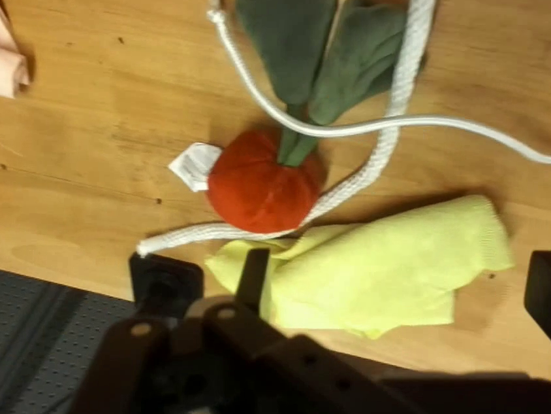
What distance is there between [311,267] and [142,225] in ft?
0.60

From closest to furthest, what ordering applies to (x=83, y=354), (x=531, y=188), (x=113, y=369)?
(x=113, y=369) → (x=531, y=188) → (x=83, y=354)

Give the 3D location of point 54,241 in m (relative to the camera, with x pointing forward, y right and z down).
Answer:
(0.512, -0.226, 0.035)

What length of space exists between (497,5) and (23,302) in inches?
46.88

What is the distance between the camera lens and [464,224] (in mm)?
340

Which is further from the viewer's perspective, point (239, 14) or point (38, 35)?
point (38, 35)

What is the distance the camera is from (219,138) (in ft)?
1.26

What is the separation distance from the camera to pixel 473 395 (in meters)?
0.09

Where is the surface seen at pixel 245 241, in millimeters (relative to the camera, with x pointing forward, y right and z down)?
(419, -26, 30)

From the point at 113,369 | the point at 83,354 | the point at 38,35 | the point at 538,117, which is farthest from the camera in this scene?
the point at 83,354

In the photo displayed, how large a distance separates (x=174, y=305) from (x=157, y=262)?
49 mm

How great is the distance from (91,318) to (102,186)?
85.0cm

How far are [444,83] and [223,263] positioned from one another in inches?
8.87

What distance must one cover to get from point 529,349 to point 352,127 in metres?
0.29

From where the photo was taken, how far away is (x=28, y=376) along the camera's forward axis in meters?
1.05

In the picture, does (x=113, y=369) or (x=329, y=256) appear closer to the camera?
(x=113, y=369)

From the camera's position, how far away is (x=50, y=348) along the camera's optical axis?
3.678 ft

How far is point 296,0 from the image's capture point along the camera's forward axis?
0.977 ft

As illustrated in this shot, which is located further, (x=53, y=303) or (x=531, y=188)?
(x=53, y=303)

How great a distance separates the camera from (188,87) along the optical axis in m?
0.36

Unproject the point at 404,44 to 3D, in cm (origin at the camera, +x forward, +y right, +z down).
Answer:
(27.7, 7.6, -9.6)

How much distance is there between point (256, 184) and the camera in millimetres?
321

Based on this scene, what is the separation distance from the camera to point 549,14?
0.889 ft
